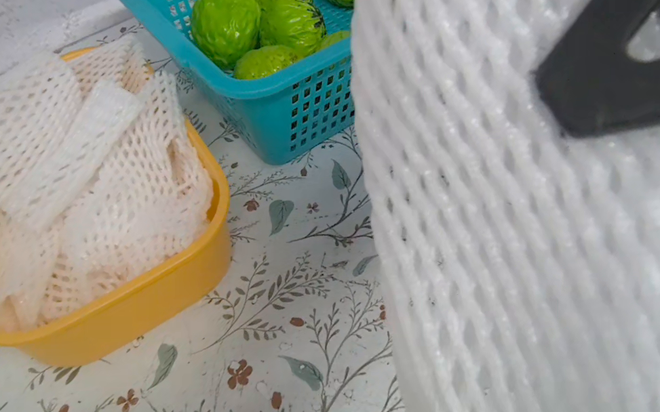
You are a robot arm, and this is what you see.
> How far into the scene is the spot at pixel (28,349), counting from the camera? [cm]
The spot at pixel (28,349) sits about 25.1 cm away.
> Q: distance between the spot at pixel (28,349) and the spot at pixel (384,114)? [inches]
That's roughly 9.4 in.
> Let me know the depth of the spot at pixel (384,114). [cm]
Approximately 12.4 cm.
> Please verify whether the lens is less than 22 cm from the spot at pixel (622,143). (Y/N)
Y
